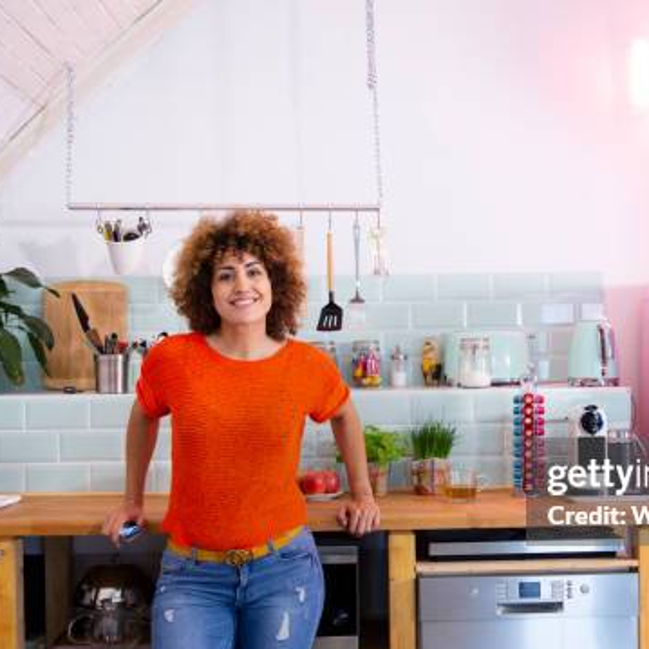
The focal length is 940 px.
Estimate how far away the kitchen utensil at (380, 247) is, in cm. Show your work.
Endpoints: (375, 225), (381, 276)
Physical size ≈ 17.1 cm
Size in pixels = sqrt((381 - 375)^2 + (276 - 225)^2) = 51 px
Depth = focal length * physical size / size in pixels = 940 * 17.1 / 51 = 315.2 cm
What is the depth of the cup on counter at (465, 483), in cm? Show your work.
Endpoints: (444, 485), (482, 485)
Physical size ≈ 11.3 cm
Size in pixels = 482 - 444 = 38 px
Depth = focal length * physical size / size in pixels = 940 * 11.3 / 38 = 279.5 cm
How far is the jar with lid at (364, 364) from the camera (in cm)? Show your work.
Endpoints: (365, 340), (366, 387)
Physical size ≈ 15.8 cm
Size in pixels = sqrt((366 - 365)^2 + (387 - 340)^2) = 47 px
Depth = focal length * physical size / size in pixels = 940 * 15.8 / 47 = 316.0 cm
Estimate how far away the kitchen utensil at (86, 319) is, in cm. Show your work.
Endpoints: (70, 293), (100, 352)
Physical size ≈ 21.6 cm
Size in pixels = sqrt((100 - 70)^2 + (352 - 293)^2) = 66 px
Depth = focal length * physical size / size in pixels = 940 * 21.6 / 66 = 307.6 cm
